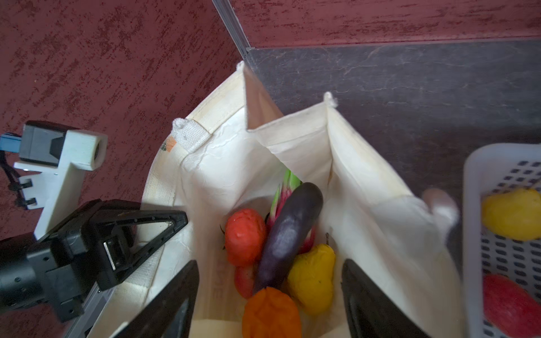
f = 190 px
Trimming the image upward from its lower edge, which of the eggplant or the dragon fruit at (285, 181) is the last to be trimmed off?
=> the dragon fruit
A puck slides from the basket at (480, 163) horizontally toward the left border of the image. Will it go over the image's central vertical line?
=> yes
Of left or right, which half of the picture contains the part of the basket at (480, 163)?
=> right
